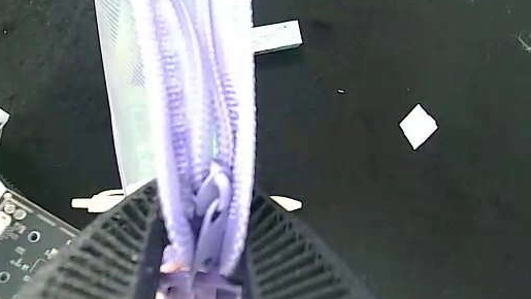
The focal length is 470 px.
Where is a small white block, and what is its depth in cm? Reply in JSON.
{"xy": [275, 36], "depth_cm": 30.2}
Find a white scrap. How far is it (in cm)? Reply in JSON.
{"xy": [417, 126], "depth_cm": 31.7}
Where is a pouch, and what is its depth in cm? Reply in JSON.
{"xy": [183, 79], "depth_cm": 11.0}
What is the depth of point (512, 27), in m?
0.333
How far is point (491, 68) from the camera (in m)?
0.328
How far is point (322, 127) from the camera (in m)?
0.311
